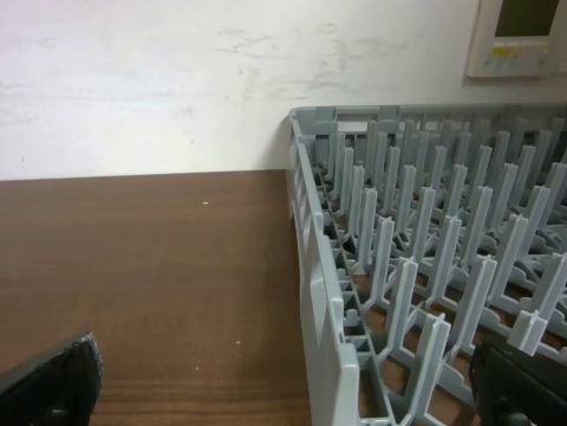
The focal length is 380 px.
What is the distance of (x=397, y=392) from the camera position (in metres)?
0.274

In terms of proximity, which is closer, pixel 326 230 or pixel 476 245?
pixel 326 230

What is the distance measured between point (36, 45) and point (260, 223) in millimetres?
390

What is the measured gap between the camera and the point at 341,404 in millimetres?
180

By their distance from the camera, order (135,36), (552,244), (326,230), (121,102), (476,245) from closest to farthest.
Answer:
(326,230) < (476,245) < (552,244) < (135,36) < (121,102)

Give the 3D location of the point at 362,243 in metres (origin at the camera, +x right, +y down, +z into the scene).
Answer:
(0.076, 0.029, 0.372)

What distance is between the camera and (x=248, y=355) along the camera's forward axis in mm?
305

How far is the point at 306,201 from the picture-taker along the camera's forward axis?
320mm

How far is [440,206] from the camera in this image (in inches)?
19.85

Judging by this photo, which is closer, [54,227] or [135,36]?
[54,227]

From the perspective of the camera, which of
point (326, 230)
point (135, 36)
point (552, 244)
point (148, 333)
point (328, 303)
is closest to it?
point (328, 303)

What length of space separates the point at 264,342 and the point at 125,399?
110mm

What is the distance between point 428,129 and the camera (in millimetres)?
582

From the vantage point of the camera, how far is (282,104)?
0.575 m

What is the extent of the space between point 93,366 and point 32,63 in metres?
0.579

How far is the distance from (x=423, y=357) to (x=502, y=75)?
524mm

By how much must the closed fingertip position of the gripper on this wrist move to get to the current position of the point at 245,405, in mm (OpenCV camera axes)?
(-26, 100, 174)

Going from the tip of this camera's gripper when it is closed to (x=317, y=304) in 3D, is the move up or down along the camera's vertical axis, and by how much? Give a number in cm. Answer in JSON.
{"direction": "down", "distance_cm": 2.3}

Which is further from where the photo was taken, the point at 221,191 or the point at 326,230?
the point at 221,191

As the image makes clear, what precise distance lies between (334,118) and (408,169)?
19.4cm

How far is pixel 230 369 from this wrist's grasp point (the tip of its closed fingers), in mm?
220

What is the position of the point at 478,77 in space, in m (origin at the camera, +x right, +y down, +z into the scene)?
(0.297, -0.206, 0.581)

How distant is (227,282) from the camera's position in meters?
0.383

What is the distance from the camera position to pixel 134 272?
398mm

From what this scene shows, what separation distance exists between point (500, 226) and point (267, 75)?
1.198ft

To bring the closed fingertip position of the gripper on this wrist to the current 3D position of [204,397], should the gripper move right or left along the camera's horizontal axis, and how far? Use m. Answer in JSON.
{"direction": "left", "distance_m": 0.055}

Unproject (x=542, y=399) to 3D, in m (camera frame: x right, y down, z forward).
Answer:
(0.047, 0.034, 0.070)
